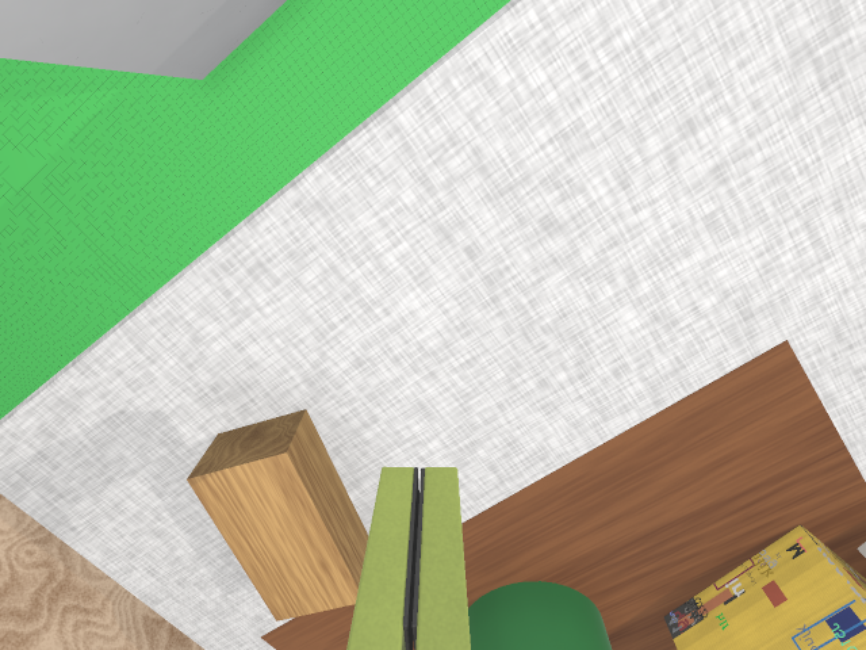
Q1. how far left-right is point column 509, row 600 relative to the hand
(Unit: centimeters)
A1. 3.9 cm to the right.

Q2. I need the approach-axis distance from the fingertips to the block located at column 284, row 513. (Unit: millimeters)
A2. Roughly 46 mm.

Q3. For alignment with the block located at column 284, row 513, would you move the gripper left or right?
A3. Left.

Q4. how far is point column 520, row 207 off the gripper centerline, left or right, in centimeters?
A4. 3.2 cm to the right.

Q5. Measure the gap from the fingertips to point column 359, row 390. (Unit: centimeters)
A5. Roughly 10.3 cm.

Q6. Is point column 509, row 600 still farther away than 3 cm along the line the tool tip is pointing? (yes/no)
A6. Yes.

